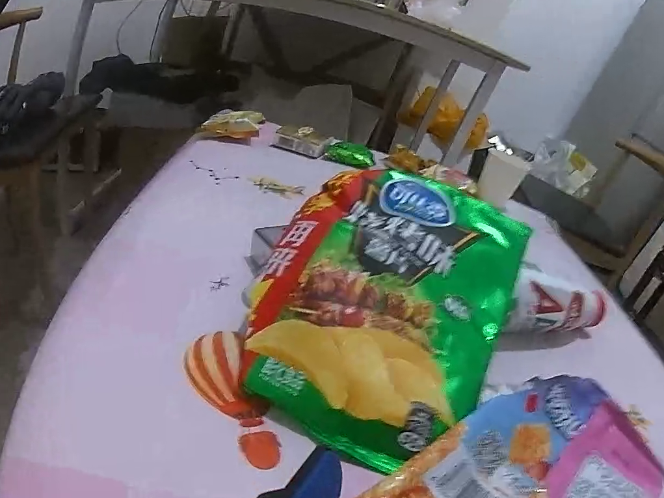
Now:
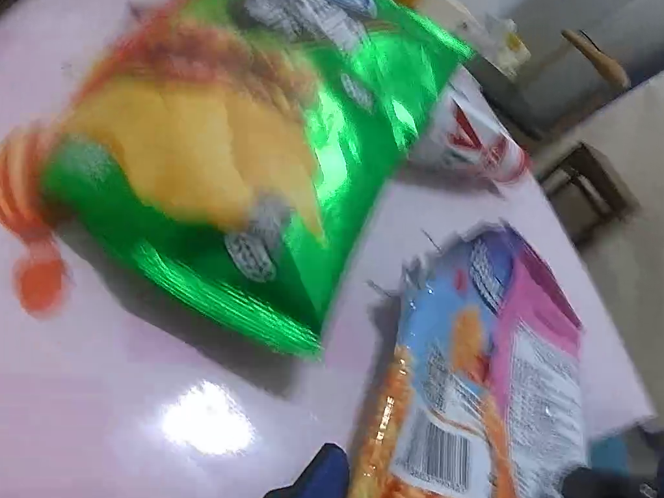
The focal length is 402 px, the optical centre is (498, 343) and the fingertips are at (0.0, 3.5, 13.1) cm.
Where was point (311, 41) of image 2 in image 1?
[419, 273]
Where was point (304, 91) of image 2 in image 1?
[424, 324]
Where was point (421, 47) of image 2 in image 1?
[495, 244]
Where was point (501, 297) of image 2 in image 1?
[576, 430]
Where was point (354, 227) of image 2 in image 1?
[471, 407]
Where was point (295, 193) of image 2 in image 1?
[433, 401]
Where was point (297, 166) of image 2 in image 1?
[430, 380]
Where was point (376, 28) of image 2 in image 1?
[460, 242]
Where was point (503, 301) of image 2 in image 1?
[577, 433]
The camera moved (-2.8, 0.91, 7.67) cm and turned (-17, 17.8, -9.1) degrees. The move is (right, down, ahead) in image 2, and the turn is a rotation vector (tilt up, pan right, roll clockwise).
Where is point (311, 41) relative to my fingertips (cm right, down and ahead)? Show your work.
In image 1: (419, 273)
Lens distortion: too large to triangulate
Depth ≈ 11.9 cm
Right of the camera ≈ -7.8 cm
Down from the camera ≈ -12.7 cm
Offset = (right, down, depth) - fingertips = (-7.8, -12.7, 11.9) - (0.0, 3.5, 13.1) = (-7.8, -16.2, -1.2) cm
If I closed now, would that point be between the fingertips? no
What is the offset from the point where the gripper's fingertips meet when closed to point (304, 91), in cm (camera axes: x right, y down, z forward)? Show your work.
In image 1: (424, 324)
Lens distortion: too large to triangulate
Depth ≈ 12.2 cm
Right of the camera ≈ -7.7 cm
Down from the camera ≈ -10.0 cm
Offset = (right, down, depth) - fingertips = (-7.7, -10.0, 12.2) - (0.0, 3.5, 13.1) = (-7.7, -13.5, -0.9) cm
If I closed now, would that point be between the fingertips? no
